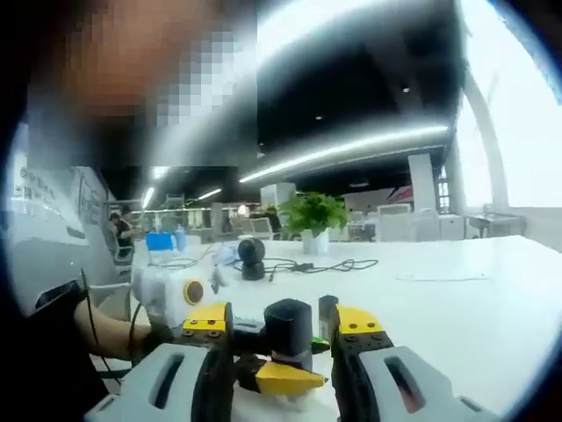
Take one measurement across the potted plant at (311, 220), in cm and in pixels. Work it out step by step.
True span: about 25.6 cm
Endpoints: (297, 233), (337, 200)
Span in pixels = sqrt((337 - 297)^2 + (233 - 200)^2) = 52 px
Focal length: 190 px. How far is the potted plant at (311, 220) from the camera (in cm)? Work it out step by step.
Depth = focal length * true span / span in pixels = 190 * 25.6 / 52 = 93.5 cm
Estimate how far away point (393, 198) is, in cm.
452.2
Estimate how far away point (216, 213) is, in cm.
531.0
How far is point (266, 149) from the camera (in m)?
3.980
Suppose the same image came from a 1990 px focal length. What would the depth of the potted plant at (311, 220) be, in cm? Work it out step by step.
Depth = focal length * true span / span in pixels = 1990 * 25.6 / 52 = 979.7 cm
